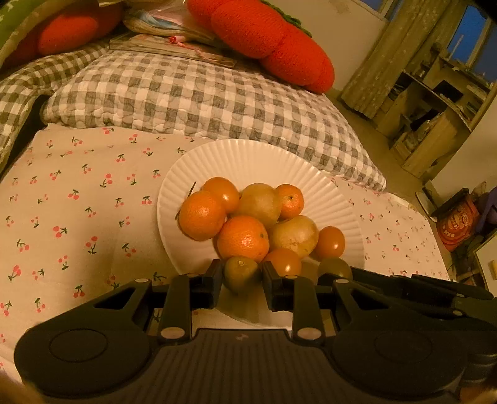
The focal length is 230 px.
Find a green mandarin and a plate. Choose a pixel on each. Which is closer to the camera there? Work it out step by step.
Green mandarin: pixel (240, 273), depth ≈ 14.9 cm
Plate: pixel (248, 162), depth ≈ 26.5 cm
Compare the depths: 14.9 < 26.5
Closer to the camera: green mandarin
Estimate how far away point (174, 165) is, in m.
0.208
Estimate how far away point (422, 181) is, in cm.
158.1
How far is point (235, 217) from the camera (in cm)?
18.4
